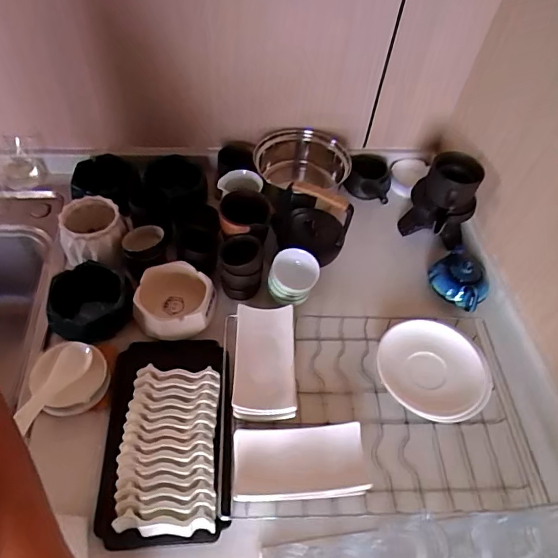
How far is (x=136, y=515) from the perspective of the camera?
479mm

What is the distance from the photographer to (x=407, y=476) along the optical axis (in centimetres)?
57.0

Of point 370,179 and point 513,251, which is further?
point 370,179

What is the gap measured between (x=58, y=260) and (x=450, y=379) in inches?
25.37

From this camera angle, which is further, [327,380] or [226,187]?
[226,187]

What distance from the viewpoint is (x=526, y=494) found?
0.564m

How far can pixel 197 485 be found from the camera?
50.2 cm

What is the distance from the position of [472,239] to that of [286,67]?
1.485 ft

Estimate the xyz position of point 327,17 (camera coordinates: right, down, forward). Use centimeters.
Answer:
(7.0, -38.3, 67.0)

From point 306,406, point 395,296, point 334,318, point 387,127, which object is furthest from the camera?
point 387,127

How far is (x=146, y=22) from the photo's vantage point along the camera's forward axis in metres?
0.838

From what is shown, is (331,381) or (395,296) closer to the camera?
(331,381)

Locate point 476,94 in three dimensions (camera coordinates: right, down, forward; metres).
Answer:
(0.363, -0.340, 0.843)

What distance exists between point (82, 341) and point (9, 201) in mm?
380

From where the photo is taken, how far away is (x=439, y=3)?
2.387 ft

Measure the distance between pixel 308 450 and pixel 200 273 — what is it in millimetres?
295

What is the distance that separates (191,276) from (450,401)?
399 mm

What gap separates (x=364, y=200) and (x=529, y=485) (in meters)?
0.532

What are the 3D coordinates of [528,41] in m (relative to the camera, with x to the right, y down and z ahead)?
(0.391, -0.372, 0.717)

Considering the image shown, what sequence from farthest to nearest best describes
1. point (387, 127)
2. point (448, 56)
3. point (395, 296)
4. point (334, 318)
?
point (387, 127) → point (448, 56) → point (395, 296) → point (334, 318)

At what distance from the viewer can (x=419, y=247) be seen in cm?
81.0

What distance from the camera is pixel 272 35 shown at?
77.3 cm

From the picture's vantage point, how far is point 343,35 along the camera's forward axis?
71.2cm
